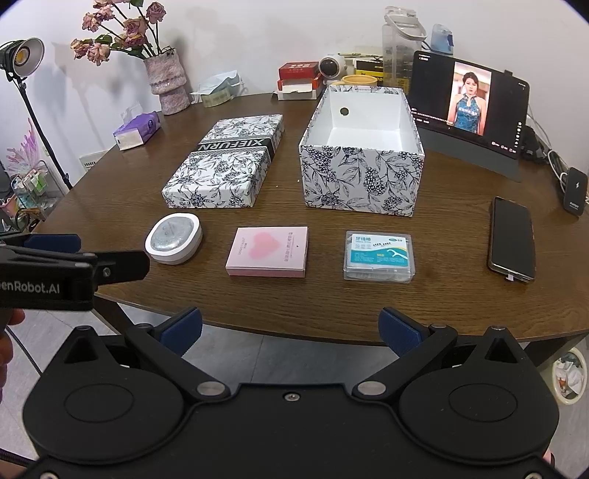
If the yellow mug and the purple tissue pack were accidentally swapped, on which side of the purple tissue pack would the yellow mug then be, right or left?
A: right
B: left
B

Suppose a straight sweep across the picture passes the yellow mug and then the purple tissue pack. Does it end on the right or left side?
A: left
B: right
A

